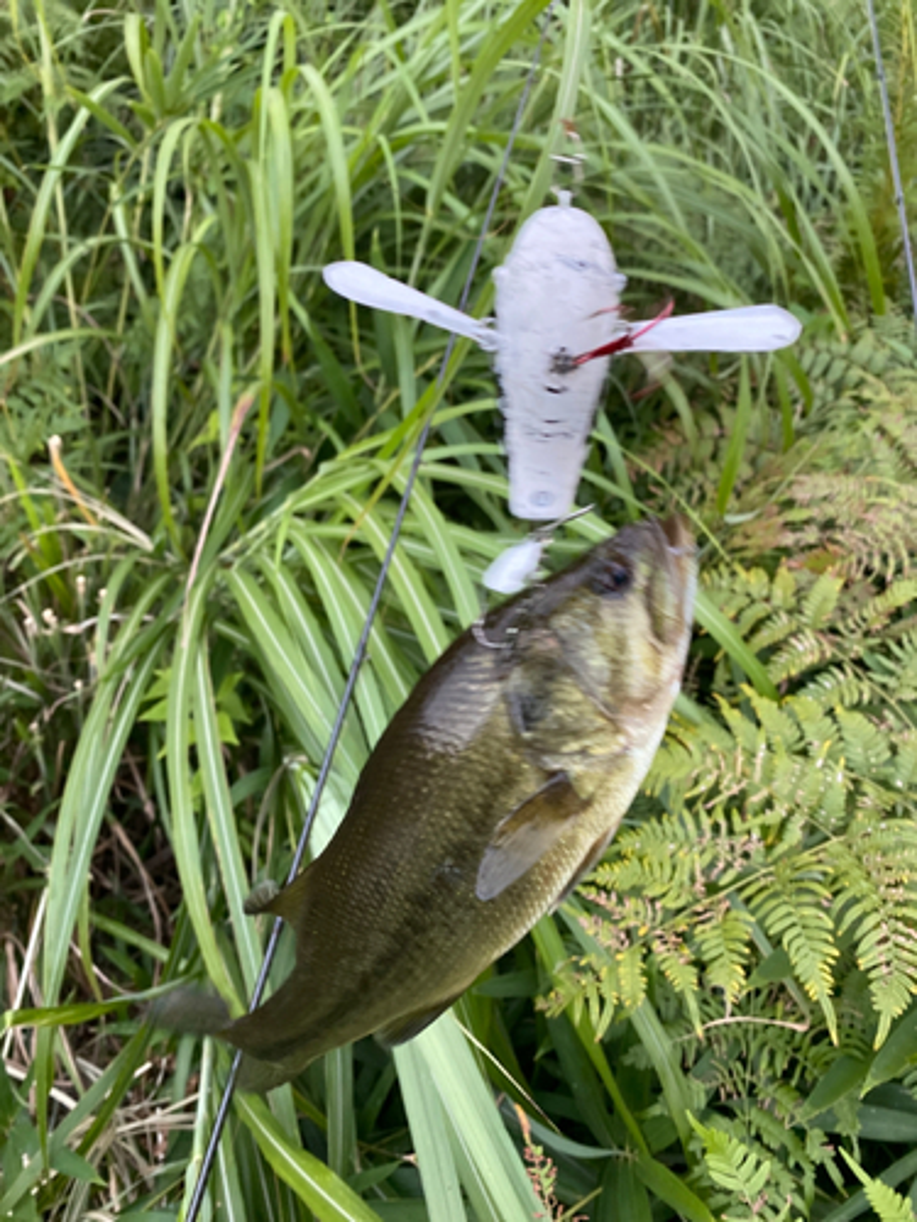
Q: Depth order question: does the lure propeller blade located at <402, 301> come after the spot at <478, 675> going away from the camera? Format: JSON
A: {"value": false}
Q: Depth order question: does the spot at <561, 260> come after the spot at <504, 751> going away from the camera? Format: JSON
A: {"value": false}
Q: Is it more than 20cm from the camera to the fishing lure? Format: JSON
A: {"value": true}
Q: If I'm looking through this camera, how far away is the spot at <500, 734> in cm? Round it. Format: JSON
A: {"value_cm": 31}
